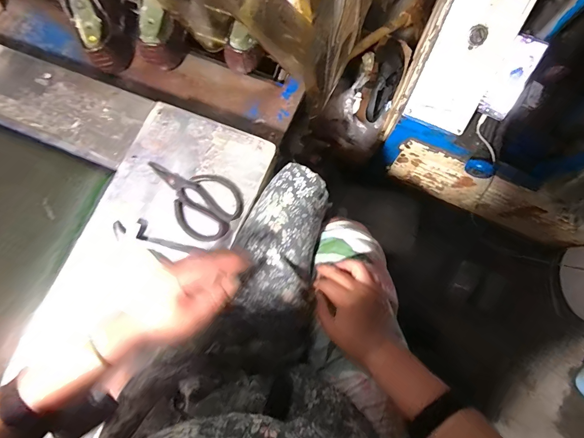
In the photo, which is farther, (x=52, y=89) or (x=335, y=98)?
(x=335, y=98)

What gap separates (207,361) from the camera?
45.0 centimetres

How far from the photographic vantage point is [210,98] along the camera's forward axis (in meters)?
0.666

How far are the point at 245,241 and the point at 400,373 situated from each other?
10.29 inches

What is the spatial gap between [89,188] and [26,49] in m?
0.363

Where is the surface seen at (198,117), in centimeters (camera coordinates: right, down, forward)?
(-15.4, -17.1, 57.4)

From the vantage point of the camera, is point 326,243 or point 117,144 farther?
point 117,144

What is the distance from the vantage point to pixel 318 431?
0.325m

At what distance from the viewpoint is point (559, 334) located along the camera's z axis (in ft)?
3.839

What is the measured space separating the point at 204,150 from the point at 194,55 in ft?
0.853

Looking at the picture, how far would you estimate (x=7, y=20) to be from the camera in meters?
0.730

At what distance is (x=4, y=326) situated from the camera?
583 millimetres

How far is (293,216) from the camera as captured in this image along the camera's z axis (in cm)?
48.7

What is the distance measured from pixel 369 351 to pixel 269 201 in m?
0.242

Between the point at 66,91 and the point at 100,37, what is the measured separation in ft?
0.373

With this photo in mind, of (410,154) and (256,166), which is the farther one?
(410,154)

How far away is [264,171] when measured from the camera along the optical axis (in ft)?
1.797

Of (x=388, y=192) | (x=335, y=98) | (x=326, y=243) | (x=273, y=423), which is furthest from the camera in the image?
(x=388, y=192)

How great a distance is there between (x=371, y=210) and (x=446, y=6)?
649 millimetres

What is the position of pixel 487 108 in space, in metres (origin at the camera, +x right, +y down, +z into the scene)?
(0.410, -0.233, 0.669)

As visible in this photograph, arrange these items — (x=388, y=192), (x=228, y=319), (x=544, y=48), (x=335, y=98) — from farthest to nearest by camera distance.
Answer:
(x=388, y=192)
(x=335, y=98)
(x=544, y=48)
(x=228, y=319)

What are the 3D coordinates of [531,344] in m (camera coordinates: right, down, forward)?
(0.861, 0.448, 1.189)

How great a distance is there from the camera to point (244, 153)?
0.558m
